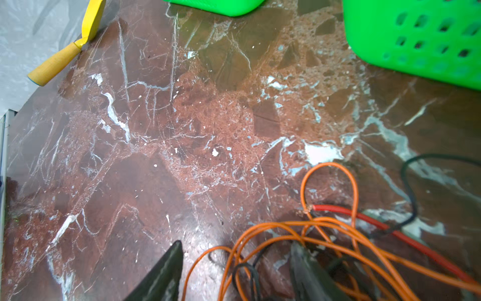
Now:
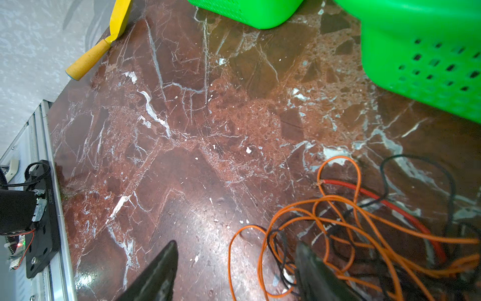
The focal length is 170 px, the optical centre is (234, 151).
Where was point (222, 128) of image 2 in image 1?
[187, 128]
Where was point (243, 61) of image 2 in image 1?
[213, 52]
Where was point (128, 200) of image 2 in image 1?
[75, 220]
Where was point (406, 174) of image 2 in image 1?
[417, 174]
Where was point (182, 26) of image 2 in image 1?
[153, 24]
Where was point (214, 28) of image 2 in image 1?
[185, 22]
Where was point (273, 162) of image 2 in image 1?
[244, 165]
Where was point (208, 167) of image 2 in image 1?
[168, 176]
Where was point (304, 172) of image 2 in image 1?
[281, 177]
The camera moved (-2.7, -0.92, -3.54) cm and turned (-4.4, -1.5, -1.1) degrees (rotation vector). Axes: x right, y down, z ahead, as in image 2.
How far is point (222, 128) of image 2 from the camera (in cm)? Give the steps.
Match in image 1: (187, 128)
Lens distortion: small
Corrected for the turn = (187, 128) rotated by (4.4, 1.5, 1.1) degrees = (192, 114)
Disparity in x = 192 - 222 = -30 px
Pixels from centre = 192 - 234 = -42 px
Depth = (focal length * move right - pixels from centre * move ahead) / disparity = (170 * (-2.7) - (-42) * (-3.54)) / (-30) = (-459 - 148.68) / (-30) = -607.68 / (-30) = 20.3 cm
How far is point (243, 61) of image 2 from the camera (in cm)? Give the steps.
Match in image 1: (213, 52)
Lens distortion: small, but non-square pixels can throw off triangulation
Estimated depth ≈ 20.8 cm
